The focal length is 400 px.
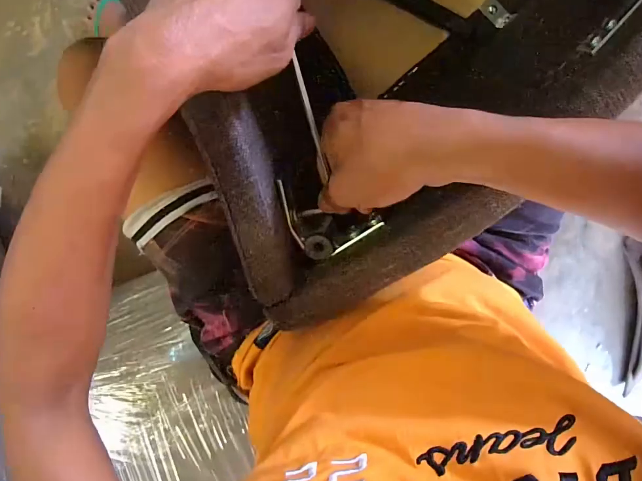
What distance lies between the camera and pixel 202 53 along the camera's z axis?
0.562 feet

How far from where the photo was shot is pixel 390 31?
52.0cm

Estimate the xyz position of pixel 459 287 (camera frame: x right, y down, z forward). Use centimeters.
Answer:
(11.7, 4.2, 32.8)

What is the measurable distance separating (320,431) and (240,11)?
261 mm

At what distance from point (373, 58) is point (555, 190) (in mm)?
446

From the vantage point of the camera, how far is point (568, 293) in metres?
1.074

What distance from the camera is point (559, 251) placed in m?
1.027

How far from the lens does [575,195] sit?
0.170m

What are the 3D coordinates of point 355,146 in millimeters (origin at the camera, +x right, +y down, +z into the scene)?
(20, -55, 231)

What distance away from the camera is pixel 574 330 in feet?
3.742

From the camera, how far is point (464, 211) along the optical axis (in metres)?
0.247

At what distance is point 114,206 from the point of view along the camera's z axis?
17.9 centimetres

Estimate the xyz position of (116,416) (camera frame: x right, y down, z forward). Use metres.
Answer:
(-0.294, 0.266, 0.491)

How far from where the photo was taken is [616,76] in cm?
18.3
